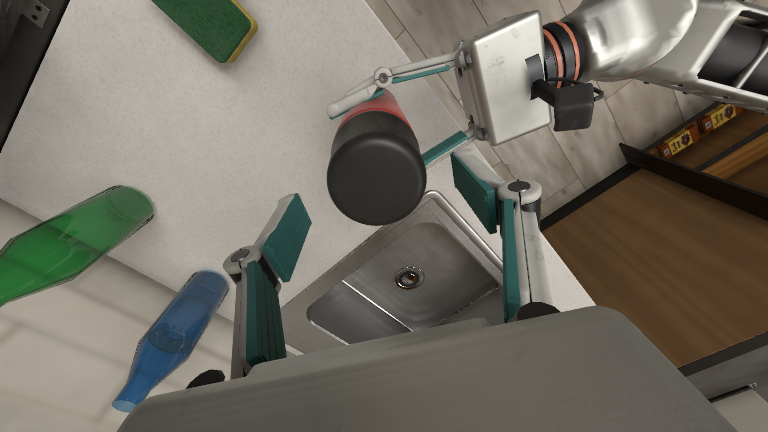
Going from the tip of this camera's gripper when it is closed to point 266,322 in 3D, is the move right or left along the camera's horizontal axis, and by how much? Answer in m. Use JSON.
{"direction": "left", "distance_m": 0.039}

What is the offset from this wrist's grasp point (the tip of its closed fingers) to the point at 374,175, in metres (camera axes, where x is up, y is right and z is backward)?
(0.016, -0.002, -0.010)

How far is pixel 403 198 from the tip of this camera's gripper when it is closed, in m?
0.026

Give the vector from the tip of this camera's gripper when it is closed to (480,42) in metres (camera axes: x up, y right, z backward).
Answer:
(0.132, 0.083, -0.057)

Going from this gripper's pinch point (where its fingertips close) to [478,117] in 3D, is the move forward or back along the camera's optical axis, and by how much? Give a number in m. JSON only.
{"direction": "forward", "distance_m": 0.094}

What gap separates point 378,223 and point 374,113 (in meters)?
0.086

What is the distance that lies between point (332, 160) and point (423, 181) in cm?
6.2

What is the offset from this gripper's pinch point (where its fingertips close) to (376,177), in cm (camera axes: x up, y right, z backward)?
(1.4, -0.1, -1.1)

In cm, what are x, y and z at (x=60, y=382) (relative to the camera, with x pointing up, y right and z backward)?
(-23.0, -44.6, -38.6)

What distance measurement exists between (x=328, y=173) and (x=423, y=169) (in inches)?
2.47

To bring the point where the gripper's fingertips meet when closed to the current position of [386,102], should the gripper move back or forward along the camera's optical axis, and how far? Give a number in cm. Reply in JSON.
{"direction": "forward", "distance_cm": 9.7}

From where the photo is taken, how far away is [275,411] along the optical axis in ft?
0.155

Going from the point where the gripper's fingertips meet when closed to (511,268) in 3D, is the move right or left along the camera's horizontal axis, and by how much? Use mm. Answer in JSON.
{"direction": "right", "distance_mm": 42}

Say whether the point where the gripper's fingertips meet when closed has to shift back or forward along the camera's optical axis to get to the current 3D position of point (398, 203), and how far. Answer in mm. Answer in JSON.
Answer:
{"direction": "forward", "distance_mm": 21}

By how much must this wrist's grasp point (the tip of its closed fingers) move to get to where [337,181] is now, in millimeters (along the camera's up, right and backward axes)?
(12, -27, -11)

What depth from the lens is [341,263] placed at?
55.0 centimetres

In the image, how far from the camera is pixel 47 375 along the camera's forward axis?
1.250ft

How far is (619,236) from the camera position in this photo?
124.5 centimetres

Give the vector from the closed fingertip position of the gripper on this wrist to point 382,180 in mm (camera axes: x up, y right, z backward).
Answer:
(13, 3, -12)

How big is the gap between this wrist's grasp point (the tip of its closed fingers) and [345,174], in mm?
28
